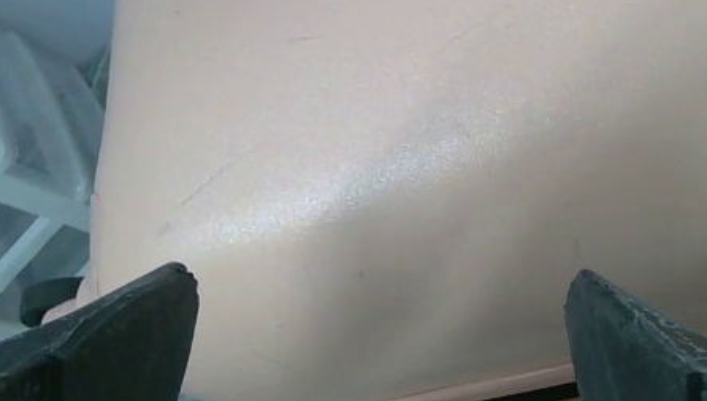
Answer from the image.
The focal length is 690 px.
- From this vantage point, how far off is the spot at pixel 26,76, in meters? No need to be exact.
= 0.61
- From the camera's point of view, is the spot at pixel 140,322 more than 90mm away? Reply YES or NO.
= YES
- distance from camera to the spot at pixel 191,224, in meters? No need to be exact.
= 0.24
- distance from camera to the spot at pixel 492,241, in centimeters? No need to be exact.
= 21
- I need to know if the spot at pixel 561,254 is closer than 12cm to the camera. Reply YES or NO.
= NO
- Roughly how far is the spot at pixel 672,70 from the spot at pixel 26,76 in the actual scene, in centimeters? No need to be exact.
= 57
